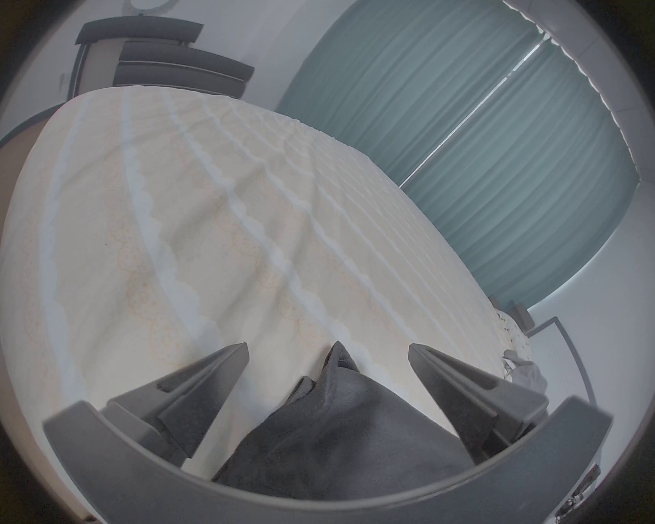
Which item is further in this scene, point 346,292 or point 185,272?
point 346,292

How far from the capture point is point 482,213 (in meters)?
1.107

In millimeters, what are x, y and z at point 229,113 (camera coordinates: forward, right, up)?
(266, -199, 305)

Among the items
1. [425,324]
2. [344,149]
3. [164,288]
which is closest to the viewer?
[164,288]

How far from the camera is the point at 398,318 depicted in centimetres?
19.3

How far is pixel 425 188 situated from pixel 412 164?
22.6 centimetres

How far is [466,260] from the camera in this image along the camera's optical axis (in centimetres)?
131.0

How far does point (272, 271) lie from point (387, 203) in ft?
1.528

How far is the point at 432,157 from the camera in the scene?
1.145 meters

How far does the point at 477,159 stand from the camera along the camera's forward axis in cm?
97.1

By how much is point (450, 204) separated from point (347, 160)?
1.137m

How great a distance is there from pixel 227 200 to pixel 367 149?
1610 mm

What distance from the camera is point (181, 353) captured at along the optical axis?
6.7 centimetres

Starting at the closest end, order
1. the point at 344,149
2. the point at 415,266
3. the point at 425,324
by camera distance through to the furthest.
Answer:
the point at 425,324 → the point at 415,266 → the point at 344,149

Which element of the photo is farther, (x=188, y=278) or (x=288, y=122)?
(x=288, y=122)

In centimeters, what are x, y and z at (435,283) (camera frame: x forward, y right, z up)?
(35.3, 24.1, -4.6)

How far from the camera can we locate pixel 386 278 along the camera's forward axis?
231 mm

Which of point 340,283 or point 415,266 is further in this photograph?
point 415,266

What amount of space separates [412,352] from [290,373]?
74 millimetres

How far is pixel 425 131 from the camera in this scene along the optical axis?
3.546ft

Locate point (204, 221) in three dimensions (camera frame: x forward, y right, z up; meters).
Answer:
(0.116, -0.092, 0.030)

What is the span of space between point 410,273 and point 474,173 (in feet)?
4.667

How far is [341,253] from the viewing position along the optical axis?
0.200 metres
